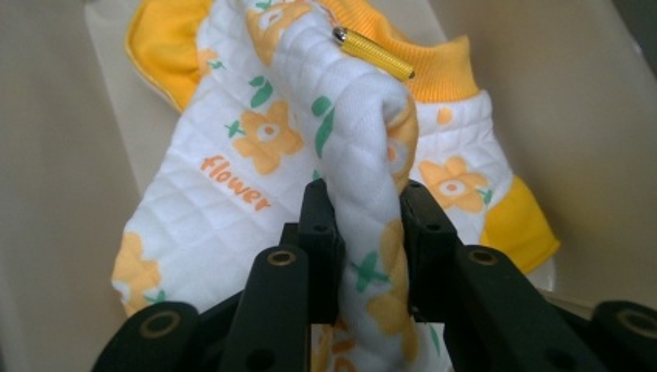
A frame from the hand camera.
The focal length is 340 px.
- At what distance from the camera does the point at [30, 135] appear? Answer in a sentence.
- Along the camera's viewing axis, the point at [30, 135] is 115 millimetres out.
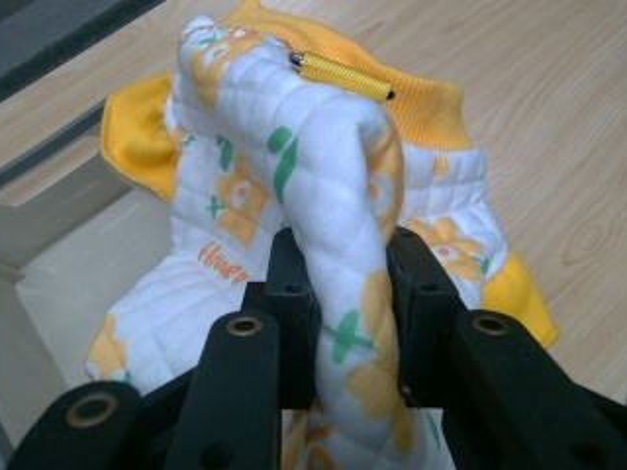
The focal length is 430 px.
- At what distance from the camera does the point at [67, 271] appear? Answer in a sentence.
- Along the camera's viewing axis, the point at [67, 271] is 342 millimetres out.
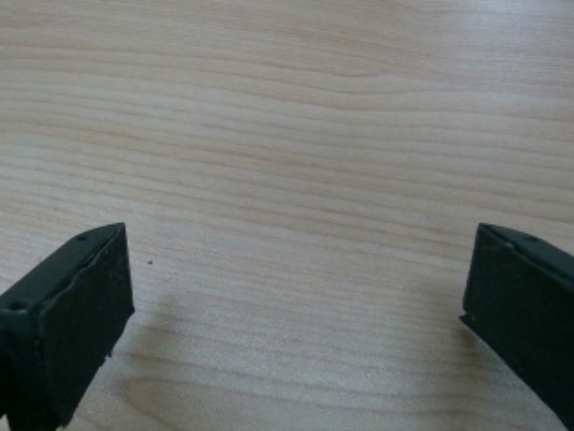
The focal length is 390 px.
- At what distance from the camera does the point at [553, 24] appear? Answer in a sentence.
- Along the camera's viewing axis, the point at [553, 24] is 174 millimetres out.
